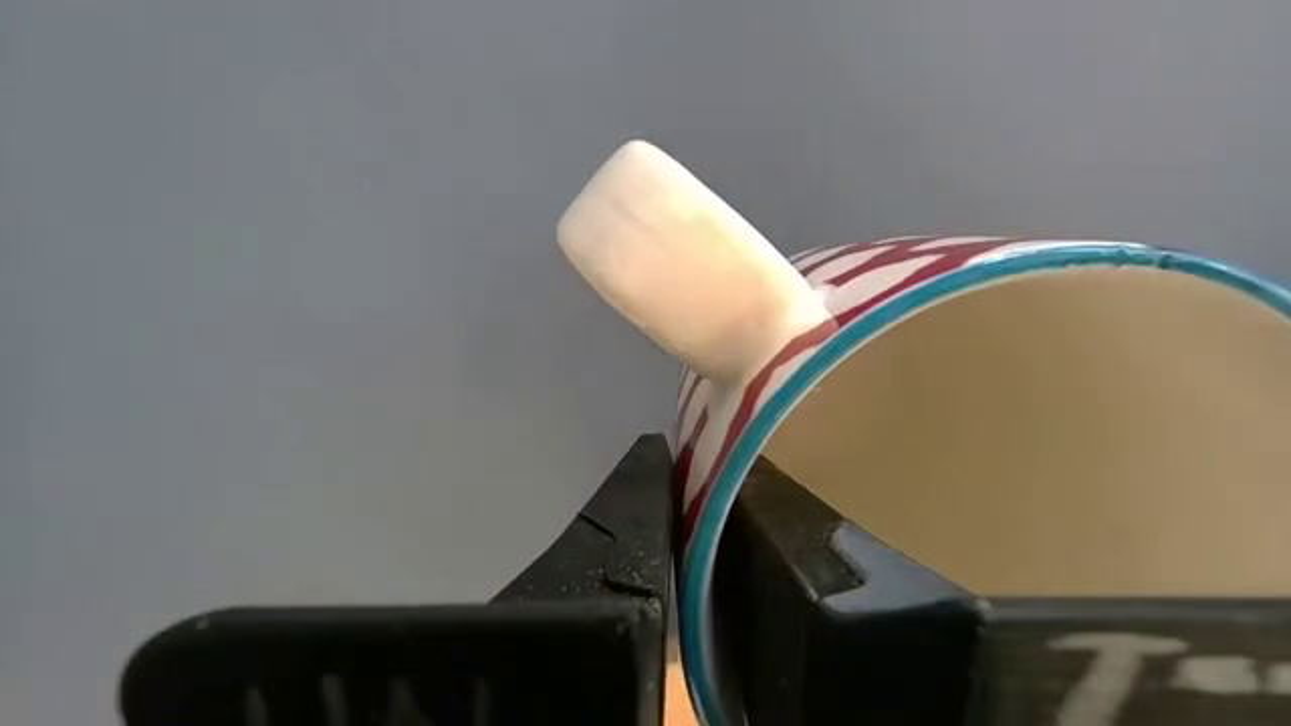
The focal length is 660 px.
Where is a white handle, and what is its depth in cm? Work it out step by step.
Pixel: (678, 263)
Opposite edges: (640, 327), (737, 216)
Apparent size = √((737 − 640)² + (327 − 216)²) = 147 px
Physical size ≈ 1.9 cm
Depth = focal length × physical size ÷ apparent size = 660 × 1.9 ÷ 147 = 8.5 cm
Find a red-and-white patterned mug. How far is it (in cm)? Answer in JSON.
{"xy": [1011, 392], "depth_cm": 11.2}
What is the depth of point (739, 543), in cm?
8.0
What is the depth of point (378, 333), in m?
0.217
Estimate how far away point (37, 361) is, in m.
0.215
